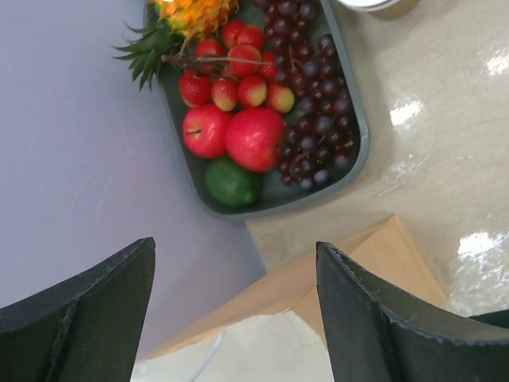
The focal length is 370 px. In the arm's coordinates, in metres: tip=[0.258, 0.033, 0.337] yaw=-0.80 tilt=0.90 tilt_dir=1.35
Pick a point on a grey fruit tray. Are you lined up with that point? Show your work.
Grey fruit tray: pixel (278, 195)
Going straight down, the gripper lands at: (405, 173)
Error right in the picture: about -0.156 m
Error up in the picture: about -0.036 m
Picture right, in the arm's axes = (cos(yaw), sin(yaw)) = (cos(-0.80), sin(-0.80)) = (0.697, -0.717)
Picture up, in the arm's axes = (-sin(yaw), cos(yaw)) = (0.717, 0.697)
Move = error right * picture right + error up * picture up = -0.156 * (0.697, -0.717) + (-0.036) * (0.717, 0.697) = (-0.135, 0.087) m
Goal = tip + move = (0.258, 0.033) + (-0.135, 0.087) = (0.123, 0.120) m
Distance to move = sqrt((-0.135)^2 + 0.087^2) = 0.161 m
Lined up (within 0.02 m)? 0.161 >= 0.02, so no
